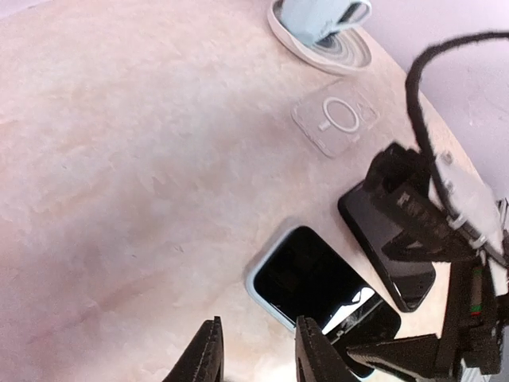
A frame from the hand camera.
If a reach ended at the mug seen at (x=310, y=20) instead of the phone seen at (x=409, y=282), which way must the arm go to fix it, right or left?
right
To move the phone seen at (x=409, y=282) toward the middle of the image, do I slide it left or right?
left
